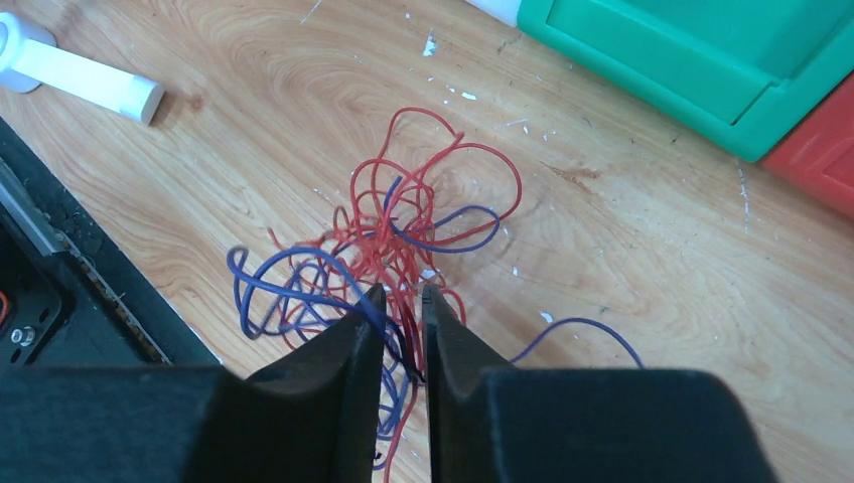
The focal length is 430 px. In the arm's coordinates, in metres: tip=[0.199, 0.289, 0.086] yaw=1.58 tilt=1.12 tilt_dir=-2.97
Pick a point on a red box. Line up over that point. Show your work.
Red box: at (811, 160)
Going straight down, the gripper lands at: (457, 309)
Gap right in the image ≈ 0.138 m
Gap up in the image ≈ 0.048 m
Image right, in the arm's axes = (cos(yaw), sin(yaw)) = (cos(1.58), sin(1.58)) = (-0.009, 1.000)
Image up, in the arm's axes = (-sin(yaw), cos(yaw)) = (-1.000, -0.009)
Move = gap right × image right + gap up × image up = 0.138 × (-0.009, 1.000) + 0.048 × (-1.000, -0.009) = (-0.049, 0.138) m
Target = tip + move = (0.199, 0.289) + (-0.049, 0.138) = (0.150, 0.427) m
Length of the move = √((-0.049)² + 0.138²) = 0.146 m
Already lined up (within 0.02 m)? 0.146 ≥ 0.02, so no
